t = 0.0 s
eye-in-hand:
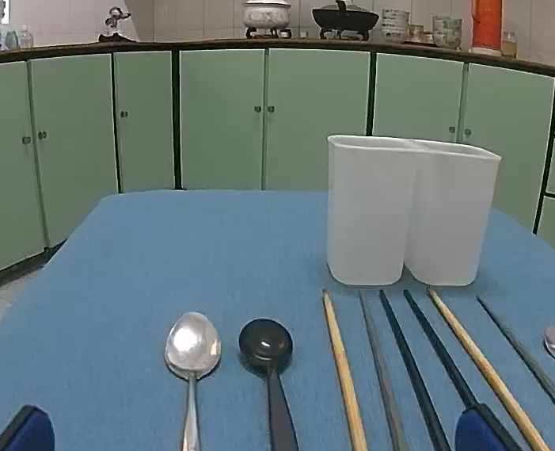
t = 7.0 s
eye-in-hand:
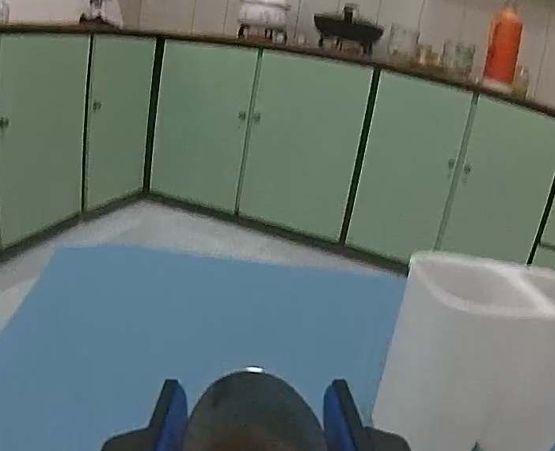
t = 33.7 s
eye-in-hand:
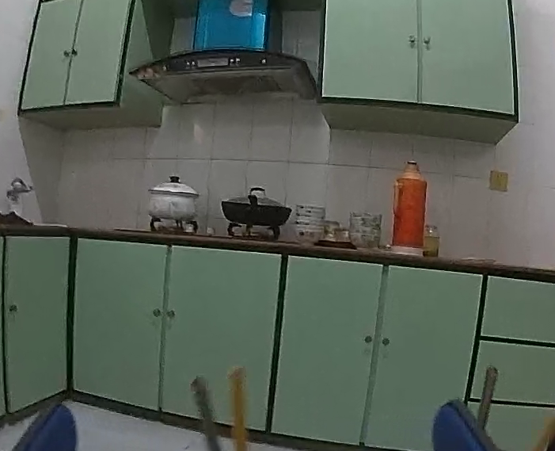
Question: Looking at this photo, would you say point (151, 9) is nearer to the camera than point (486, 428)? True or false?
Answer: false

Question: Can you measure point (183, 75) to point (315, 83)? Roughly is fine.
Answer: about 60 centimeters

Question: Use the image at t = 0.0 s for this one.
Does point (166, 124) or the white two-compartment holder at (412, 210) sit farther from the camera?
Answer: point (166, 124)

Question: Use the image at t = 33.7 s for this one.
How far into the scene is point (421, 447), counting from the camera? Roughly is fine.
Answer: about 165 centimeters

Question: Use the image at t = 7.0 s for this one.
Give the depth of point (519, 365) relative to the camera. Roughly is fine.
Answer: about 26 centimeters

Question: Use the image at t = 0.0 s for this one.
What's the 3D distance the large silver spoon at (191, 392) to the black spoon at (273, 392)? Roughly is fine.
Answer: about 5 centimeters

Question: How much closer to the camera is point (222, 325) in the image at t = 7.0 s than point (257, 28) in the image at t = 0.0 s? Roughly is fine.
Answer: 184 centimeters

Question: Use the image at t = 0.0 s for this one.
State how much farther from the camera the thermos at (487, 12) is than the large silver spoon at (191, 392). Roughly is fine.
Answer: about 140 centimeters

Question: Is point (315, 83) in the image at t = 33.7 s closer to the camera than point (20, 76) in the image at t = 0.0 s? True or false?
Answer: false

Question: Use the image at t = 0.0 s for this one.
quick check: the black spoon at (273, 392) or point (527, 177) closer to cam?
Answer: the black spoon at (273, 392)

